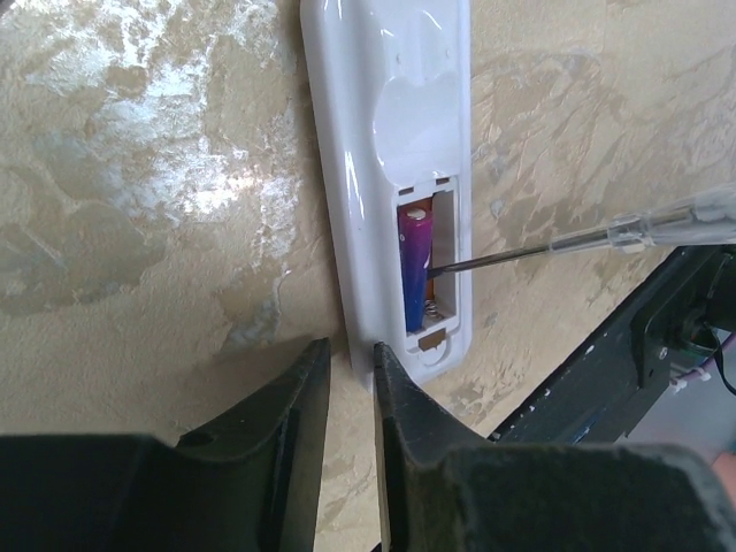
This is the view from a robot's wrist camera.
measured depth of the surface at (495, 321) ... 0.212 metres.
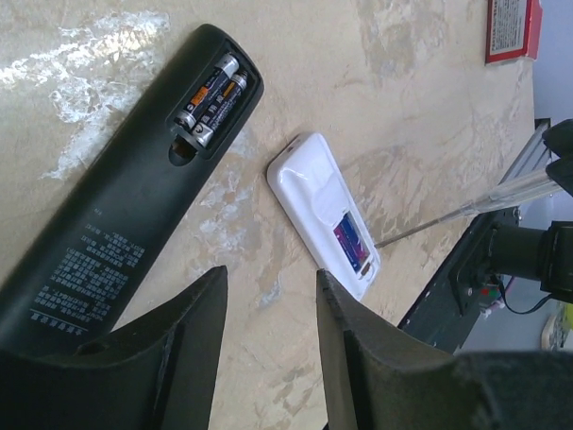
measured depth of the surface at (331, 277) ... 0.135 metres.
